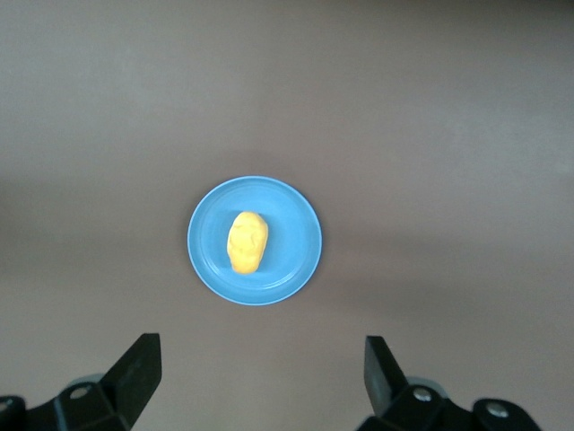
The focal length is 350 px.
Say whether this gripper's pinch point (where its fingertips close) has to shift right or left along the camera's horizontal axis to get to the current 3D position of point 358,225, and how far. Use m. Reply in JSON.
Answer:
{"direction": "right", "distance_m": 0.116}

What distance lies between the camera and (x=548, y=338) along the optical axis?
21.91 inches

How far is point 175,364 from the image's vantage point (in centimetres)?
57.3

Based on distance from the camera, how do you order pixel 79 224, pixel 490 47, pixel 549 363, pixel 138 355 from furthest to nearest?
1. pixel 549 363
2. pixel 79 224
3. pixel 490 47
4. pixel 138 355

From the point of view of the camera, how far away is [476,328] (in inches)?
21.88

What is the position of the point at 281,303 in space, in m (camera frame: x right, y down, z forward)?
(-0.013, 0.137, 0.552)

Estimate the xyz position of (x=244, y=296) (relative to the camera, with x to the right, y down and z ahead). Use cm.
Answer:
(-6.9, 12.3, 53.4)

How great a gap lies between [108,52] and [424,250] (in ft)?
1.789

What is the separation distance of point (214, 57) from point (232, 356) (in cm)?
46.1

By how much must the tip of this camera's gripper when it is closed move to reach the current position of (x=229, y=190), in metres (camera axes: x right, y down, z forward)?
(-0.078, -0.098, 0.348)

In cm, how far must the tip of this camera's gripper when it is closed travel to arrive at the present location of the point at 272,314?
40.5

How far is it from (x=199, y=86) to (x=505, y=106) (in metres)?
0.441

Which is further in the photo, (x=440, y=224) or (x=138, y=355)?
(x=440, y=224)

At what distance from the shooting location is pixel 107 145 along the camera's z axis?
0.506 m

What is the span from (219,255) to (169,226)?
0.087m

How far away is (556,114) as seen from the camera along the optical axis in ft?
1.635

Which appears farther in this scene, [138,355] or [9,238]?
[9,238]

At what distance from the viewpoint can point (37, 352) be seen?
0.567 metres

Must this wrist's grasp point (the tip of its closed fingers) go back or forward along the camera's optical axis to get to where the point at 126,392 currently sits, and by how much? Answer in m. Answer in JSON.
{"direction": "back", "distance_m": 0.047}

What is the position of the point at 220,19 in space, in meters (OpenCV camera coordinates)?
(-0.095, -0.272, 0.475)

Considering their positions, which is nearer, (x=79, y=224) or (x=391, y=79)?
(x=391, y=79)

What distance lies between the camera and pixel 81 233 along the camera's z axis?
531mm

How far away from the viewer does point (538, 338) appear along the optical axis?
21.91 inches

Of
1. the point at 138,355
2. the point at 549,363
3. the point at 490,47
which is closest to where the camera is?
the point at 138,355

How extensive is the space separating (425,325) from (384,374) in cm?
49.3

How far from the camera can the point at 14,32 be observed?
0.476 metres

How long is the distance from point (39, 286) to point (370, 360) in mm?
596
